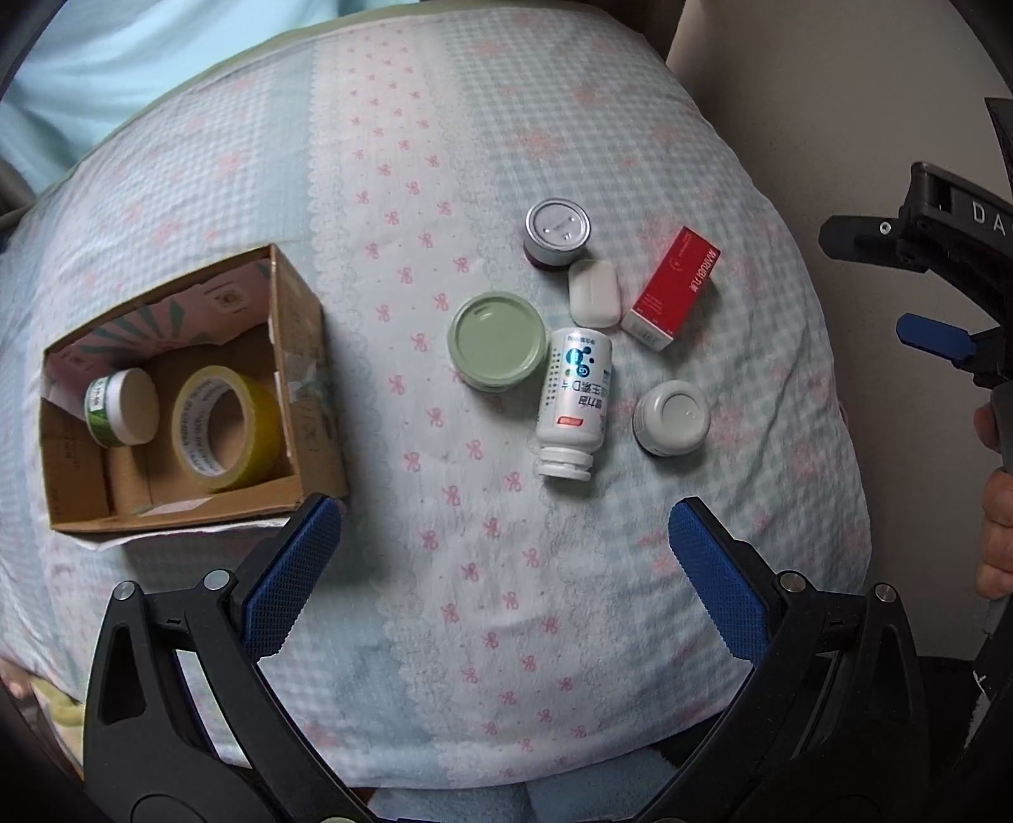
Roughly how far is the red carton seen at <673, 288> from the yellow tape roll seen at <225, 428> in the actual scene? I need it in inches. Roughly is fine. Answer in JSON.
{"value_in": 15}
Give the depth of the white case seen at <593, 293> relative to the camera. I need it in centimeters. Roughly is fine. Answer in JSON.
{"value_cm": 30}
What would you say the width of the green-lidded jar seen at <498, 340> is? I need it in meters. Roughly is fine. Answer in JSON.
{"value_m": 0.07}
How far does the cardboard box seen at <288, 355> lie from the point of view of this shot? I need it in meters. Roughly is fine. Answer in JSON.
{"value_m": 0.20}
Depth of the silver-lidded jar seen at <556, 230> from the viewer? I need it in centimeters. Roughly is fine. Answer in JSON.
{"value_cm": 29}
